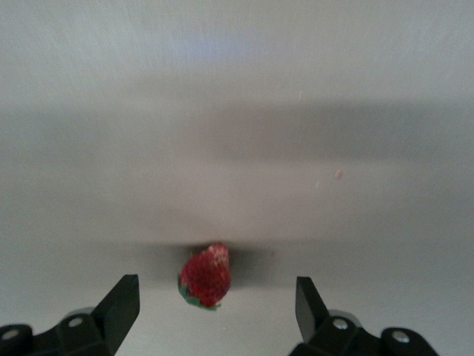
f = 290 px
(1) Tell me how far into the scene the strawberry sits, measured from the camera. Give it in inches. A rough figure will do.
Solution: 6 inches
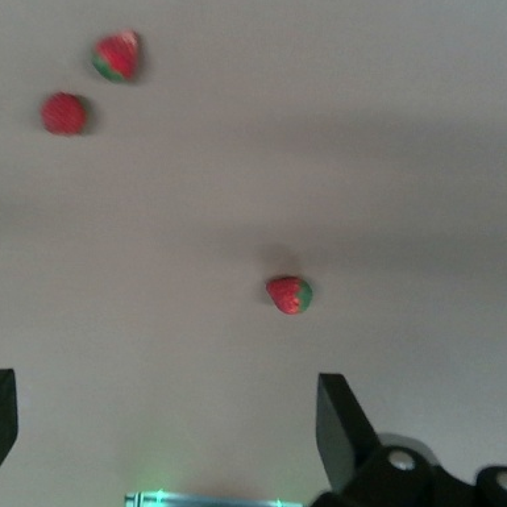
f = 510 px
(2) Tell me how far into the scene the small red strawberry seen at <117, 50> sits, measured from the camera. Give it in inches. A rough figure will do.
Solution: 14 inches
